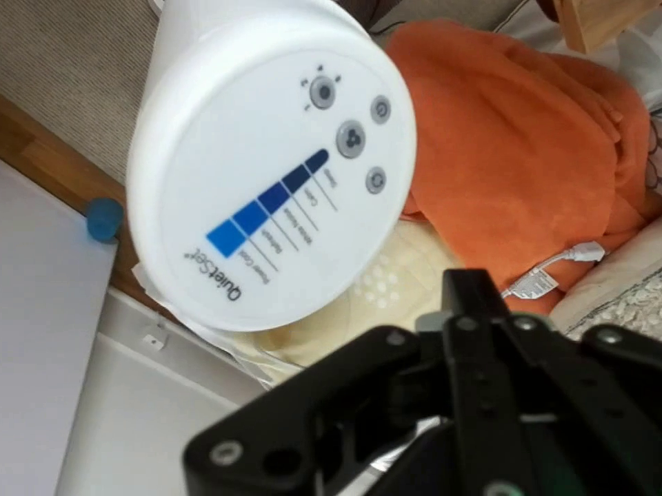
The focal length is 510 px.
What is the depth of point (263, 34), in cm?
18.9
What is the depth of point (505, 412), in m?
0.088
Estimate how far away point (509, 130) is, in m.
0.569
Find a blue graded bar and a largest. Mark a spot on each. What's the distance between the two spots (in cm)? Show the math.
Blue graded bar: at (267, 203), depth ~ 20.1 cm
Largest: at (350, 138), depth ~ 21.7 cm
Offset across the image ~ 4.4 cm
Depth offset = 21.7 - 20.1 = 1.6 cm
Straight-line distance = sqrt(offset across the image**2 + depth offset**2) = sqrt(4.4**2 + 1.6**2) = 4.7 cm
